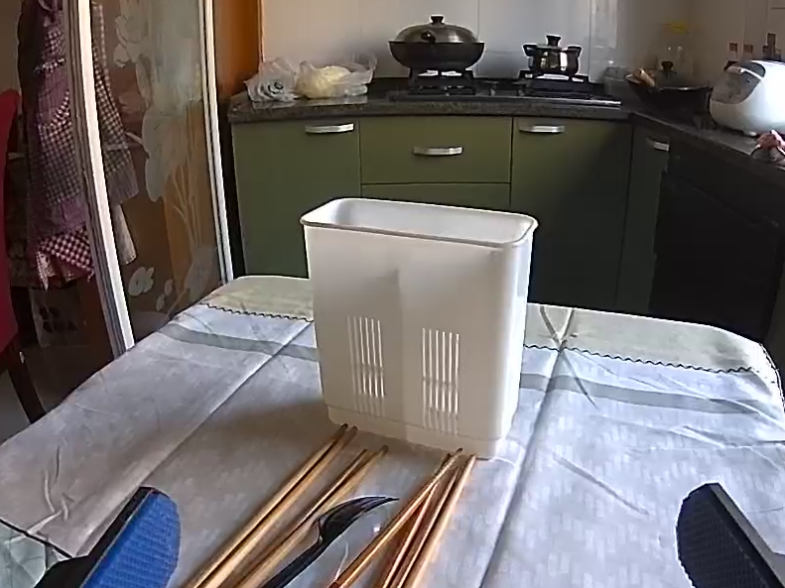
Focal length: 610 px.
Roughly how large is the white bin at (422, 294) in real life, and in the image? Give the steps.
Real size ≈ 16.2 cm
Opposite edges: (395, 437), (420, 204)
Size in pixels = √((420 - 395)² + (437 - 204)²) = 234 px
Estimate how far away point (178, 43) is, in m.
1.334
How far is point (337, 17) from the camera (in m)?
2.078
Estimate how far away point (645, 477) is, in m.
0.387
